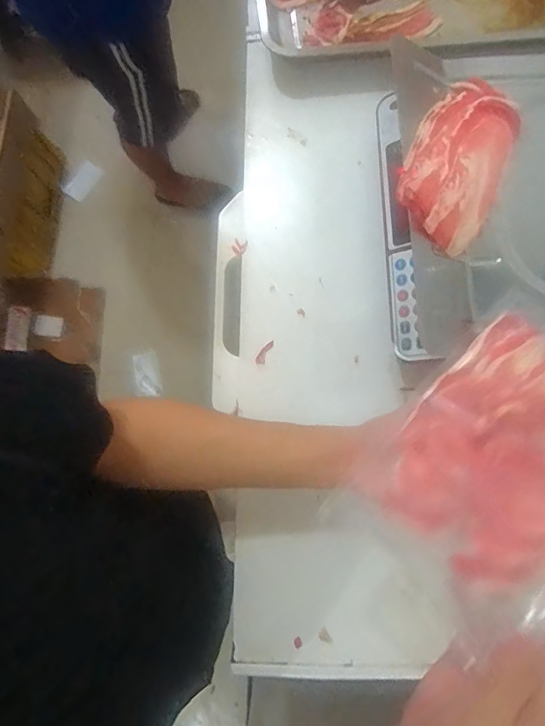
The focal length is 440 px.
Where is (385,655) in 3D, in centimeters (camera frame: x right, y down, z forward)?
(12.0, 30.1, 49.4)

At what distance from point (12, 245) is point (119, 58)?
805 millimetres

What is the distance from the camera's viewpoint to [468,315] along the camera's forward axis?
1.406 ft

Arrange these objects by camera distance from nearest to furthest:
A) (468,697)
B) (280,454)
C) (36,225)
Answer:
(468,697) → (280,454) → (36,225)

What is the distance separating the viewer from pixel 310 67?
1.832 feet

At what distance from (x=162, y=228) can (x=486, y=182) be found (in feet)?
5.279

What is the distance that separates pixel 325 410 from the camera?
1.812 ft

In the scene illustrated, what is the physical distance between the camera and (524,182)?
44.0 centimetres

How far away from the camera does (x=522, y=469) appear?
0.367 metres

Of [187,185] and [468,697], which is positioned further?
[187,185]

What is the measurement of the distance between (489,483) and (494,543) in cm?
4.4

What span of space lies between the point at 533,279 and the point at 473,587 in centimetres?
29.7

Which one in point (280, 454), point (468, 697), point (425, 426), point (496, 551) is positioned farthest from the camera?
point (280, 454)

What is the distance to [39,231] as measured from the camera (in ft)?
4.752

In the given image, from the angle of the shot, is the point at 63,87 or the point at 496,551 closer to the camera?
the point at 496,551

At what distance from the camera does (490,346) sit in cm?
41.8

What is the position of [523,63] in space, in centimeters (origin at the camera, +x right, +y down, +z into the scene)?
(29.1, -34.7, 45.6)

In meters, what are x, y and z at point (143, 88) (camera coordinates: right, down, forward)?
(-0.322, -0.687, 1.029)

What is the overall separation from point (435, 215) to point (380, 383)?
21.8 cm

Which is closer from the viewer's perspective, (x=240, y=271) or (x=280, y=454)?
(x=280, y=454)

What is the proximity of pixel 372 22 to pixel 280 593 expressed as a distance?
76.2 centimetres

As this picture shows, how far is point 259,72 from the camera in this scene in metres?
0.577

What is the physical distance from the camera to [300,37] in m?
0.591
